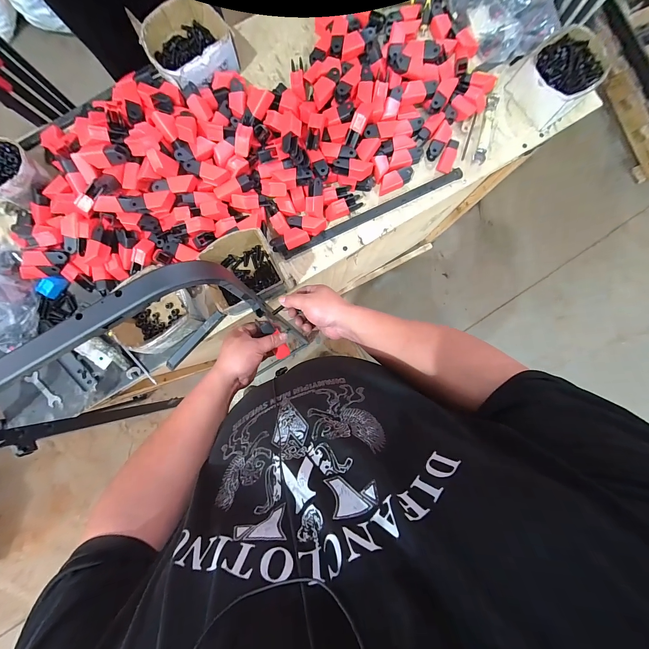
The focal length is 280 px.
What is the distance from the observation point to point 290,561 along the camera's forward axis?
186mm

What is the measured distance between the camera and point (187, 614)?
0.16 m

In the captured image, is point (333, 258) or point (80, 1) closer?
point (333, 258)

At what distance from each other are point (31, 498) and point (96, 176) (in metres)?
1.74

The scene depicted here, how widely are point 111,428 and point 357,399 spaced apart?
1.60 m

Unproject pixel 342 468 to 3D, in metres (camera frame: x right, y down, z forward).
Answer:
(0.015, 0.121, 0.233)

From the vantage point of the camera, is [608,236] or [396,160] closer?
[396,160]

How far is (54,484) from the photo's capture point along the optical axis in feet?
4.60

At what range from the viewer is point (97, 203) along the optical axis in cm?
56.6

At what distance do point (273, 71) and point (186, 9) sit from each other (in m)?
0.21

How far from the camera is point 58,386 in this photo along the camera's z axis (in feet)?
2.04

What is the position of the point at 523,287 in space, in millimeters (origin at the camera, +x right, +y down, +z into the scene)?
(1142, -213, 1593)

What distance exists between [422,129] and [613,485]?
2.457 ft

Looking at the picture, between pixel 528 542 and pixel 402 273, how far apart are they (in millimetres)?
1414

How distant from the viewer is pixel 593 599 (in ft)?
0.41

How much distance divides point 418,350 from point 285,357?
1.06 meters

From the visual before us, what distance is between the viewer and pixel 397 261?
138.7cm

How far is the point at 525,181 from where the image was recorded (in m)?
1.53

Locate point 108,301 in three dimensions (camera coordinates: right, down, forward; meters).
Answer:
(-0.246, -0.026, 0.318)

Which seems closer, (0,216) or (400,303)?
(0,216)

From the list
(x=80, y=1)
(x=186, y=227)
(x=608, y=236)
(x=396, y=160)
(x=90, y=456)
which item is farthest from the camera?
(x=608, y=236)

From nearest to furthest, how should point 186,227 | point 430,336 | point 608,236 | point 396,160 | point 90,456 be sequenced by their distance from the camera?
point 430,336, point 186,227, point 396,160, point 90,456, point 608,236

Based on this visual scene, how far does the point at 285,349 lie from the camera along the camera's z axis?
1.38 metres
